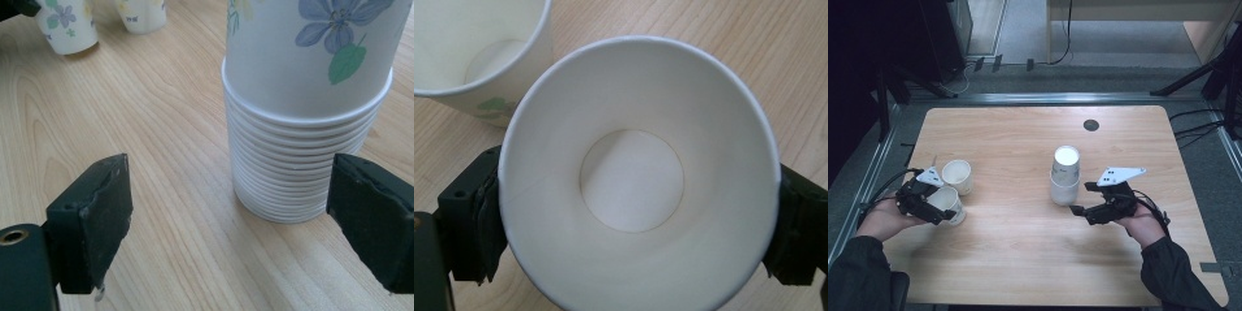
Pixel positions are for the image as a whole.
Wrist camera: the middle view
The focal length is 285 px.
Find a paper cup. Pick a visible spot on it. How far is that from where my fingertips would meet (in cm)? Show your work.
Where the fingertips would meet: at (614, 175), depth ≈ 11.4 cm
Paper cup: at (640, 177), depth ≈ 13.2 cm
Ahead = object depth - fingertip depth = 13.2 - 11.4 = 1.8 cm
Right of the fingertips ≈ 1.4 cm
Down from the fingertips ≈ 0.2 cm
Total distance = √(ahead² + right² + down²) = √(1.8² + 1.4² + 0.2²) = 2.3 cm
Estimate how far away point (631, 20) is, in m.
0.174
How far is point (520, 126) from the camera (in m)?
0.079
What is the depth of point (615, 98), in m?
0.101
